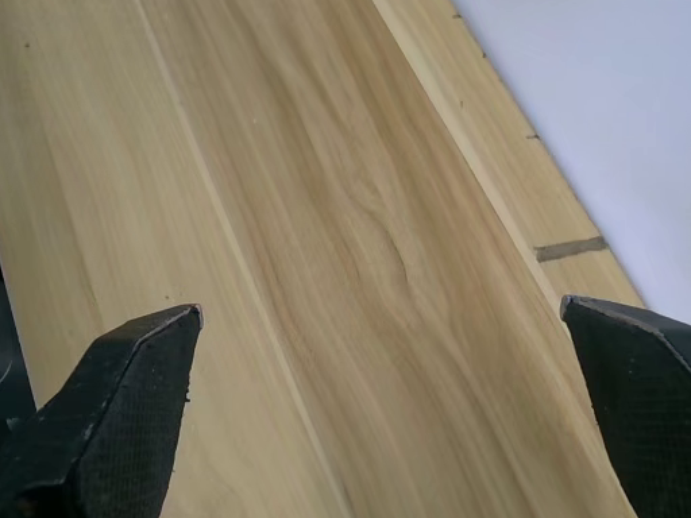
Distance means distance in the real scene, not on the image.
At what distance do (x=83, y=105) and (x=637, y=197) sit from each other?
0.29 m

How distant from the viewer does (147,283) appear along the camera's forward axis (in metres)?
0.24

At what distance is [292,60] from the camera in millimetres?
302

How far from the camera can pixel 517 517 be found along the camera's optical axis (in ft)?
0.77

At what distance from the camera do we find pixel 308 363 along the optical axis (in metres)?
0.24

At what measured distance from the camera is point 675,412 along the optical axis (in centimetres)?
7.1

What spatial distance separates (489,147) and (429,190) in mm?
51

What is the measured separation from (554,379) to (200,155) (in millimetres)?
211

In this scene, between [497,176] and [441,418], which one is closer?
[441,418]

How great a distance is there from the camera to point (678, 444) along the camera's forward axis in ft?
0.23

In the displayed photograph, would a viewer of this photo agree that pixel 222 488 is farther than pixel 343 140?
No

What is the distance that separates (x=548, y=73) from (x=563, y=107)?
0.02 m

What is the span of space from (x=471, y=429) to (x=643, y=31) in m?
0.20

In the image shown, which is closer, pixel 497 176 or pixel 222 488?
pixel 222 488

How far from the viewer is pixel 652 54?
9.76 inches

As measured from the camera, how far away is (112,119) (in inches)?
10.42

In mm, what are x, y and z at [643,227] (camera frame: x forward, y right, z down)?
(285, 161, -17)

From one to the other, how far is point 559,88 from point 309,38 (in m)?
0.15

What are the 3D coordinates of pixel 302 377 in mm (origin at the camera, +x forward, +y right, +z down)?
(238, -19, 53)

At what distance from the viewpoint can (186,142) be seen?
0.27m

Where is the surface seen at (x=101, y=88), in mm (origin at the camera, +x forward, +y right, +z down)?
(270, -126, -88)
